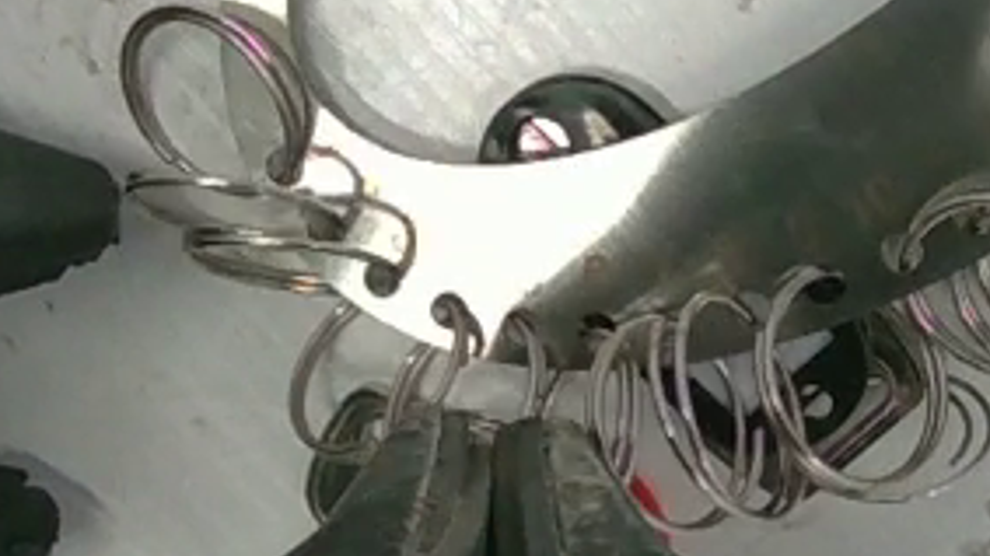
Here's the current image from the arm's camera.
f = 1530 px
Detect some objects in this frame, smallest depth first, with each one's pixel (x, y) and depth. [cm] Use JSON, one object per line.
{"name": "silver metal ring", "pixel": [253, 47], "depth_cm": 16.2}
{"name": "silver metal ring", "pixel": [746, 484], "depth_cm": 16.6}
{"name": "silver metal ring", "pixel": [274, 260], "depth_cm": 16.9}

